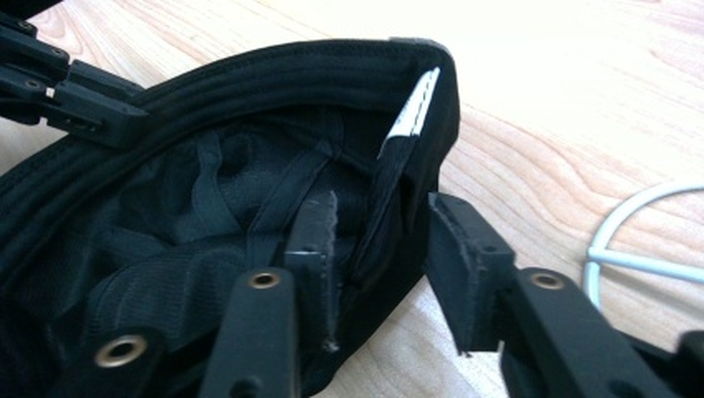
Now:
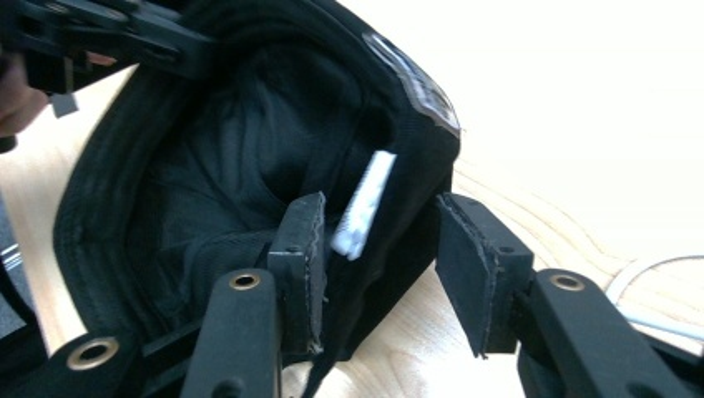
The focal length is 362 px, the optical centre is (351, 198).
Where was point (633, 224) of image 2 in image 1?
[628, 157]
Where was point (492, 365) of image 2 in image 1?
hidden
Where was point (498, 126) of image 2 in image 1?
[478, 53]
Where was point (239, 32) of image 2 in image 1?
moved
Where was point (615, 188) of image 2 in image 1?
[609, 116]
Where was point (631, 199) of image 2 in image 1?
[627, 128]
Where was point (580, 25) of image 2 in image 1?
out of view
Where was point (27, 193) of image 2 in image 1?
out of view
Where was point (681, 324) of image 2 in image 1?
[677, 265]
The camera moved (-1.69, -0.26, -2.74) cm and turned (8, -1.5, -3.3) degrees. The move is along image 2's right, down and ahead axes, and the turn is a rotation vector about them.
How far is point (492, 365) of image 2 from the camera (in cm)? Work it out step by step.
In image 1: hidden, so can't triangulate
Depth by eye ~ 16.6 cm
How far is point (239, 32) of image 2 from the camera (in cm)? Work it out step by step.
In image 1: it moved, so can't triangulate
Depth by eye ~ 18.5 cm
